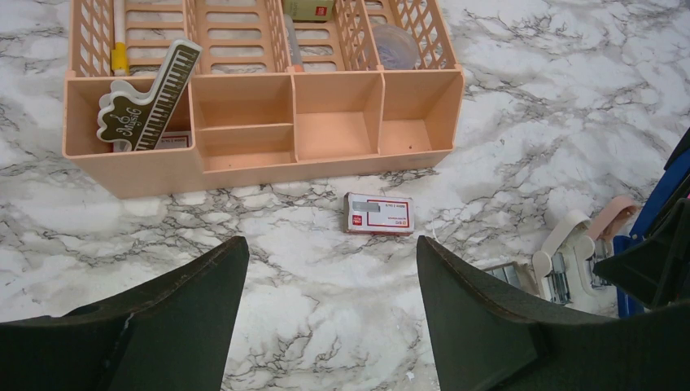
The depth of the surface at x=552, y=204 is 41.8 centimeters.
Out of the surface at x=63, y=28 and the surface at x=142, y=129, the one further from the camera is the surface at x=63, y=28.
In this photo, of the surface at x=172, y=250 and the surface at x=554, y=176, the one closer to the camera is the surface at x=172, y=250.
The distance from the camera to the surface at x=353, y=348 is 31.9 centimeters.
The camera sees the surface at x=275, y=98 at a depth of 31.0 centimeters.
